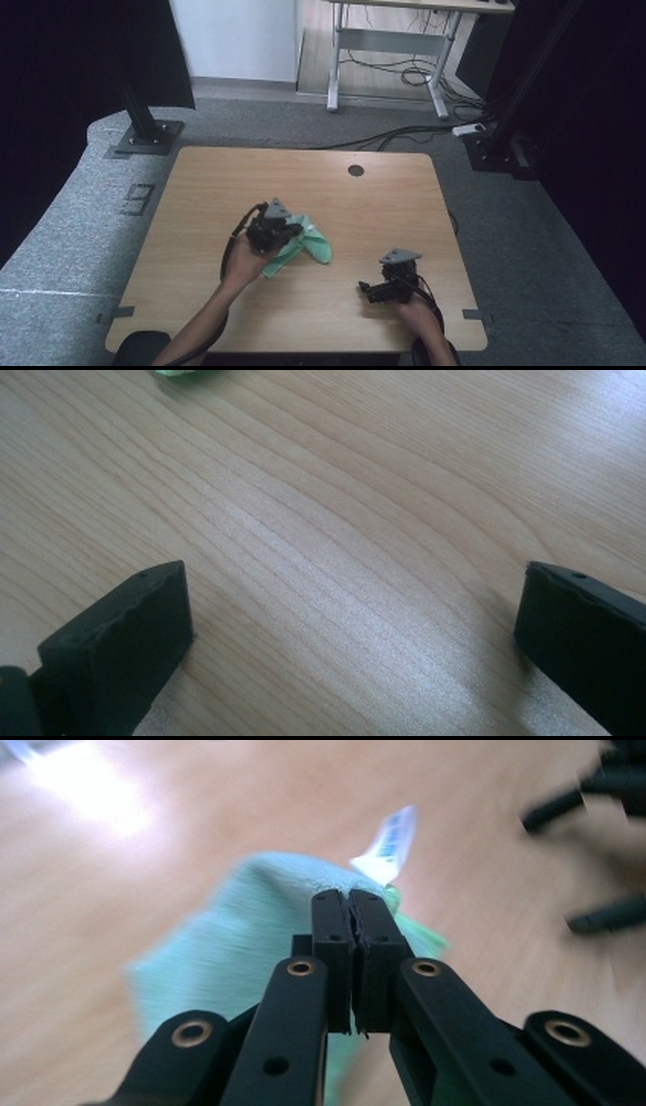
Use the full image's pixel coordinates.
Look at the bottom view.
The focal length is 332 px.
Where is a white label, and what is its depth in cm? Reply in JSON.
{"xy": [390, 844], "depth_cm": 26.0}
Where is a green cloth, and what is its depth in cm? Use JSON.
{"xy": [244, 923], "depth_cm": 21.6}
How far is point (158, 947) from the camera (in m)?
0.209
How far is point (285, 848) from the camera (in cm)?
25.4
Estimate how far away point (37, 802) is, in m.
0.277
